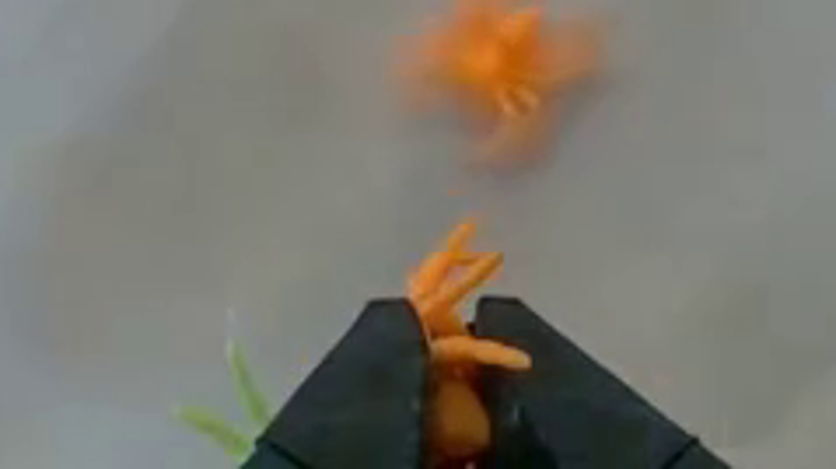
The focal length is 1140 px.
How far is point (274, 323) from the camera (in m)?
0.187
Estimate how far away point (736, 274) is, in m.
0.181
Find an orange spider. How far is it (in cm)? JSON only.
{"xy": [494, 61], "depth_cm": 18.4}
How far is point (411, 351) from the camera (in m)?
0.091
